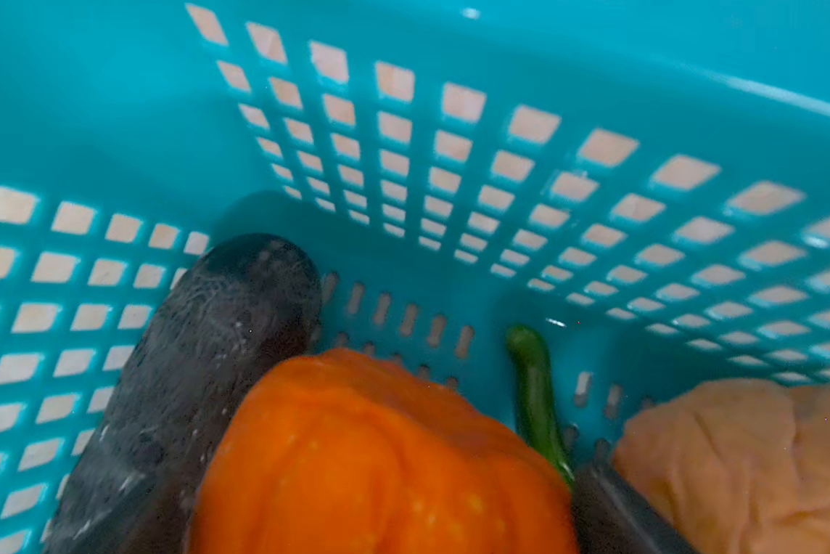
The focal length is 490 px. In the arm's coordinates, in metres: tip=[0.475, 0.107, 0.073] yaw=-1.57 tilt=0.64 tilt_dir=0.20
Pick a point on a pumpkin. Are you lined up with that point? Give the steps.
Pumpkin: pixel (382, 545)
Spot straight below the gripper: (369, 489)
Gap right in the picture ≈ 0.005 m
Gap up in the picture ≈ 0.000 m
Picture right, in the arm's axes = (cos(yaw), sin(yaw)) = (cos(-1.57), sin(-1.57)) = (0.001, -1.000)
Picture up, in the arm's axes = (-sin(yaw), cos(yaw)) = (1.000, 0.001)
Move = gap right × picture right + gap up × picture up = 0.005 × (0.001, -1.000) + 0.000 × (1.000, 0.001) = (0.000, -0.005) m
Target = tip + move = (0.475, 0.107) + (0.000, -0.005) = (0.475, 0.102) m
Length of the move = √(0.000² + (-0.005)²) = 0.005 m
Lined up (within 0.02 m)? 0.005 < 0.02, so yes
